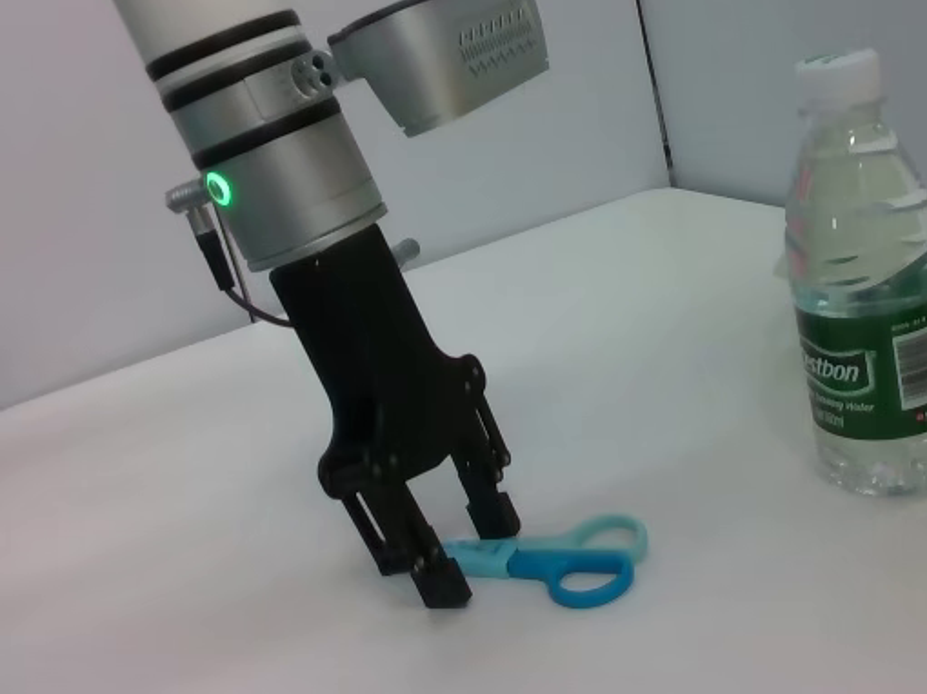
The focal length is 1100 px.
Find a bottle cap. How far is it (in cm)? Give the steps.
Position in the image: (842, 80)
Endpoints: (800, 86), (881, 76)
Size in pixels = sqrt((881 - 800)**2 + (86 - 76)**2) = 82 px
Physical size ~ 3.0 cm
Distance = focal length * physical size / size in pixels = 1100 * 3.0 / 82 = 40.2 cm
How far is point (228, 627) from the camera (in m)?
0.47
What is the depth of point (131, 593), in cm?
51.0
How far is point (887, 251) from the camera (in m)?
0.42
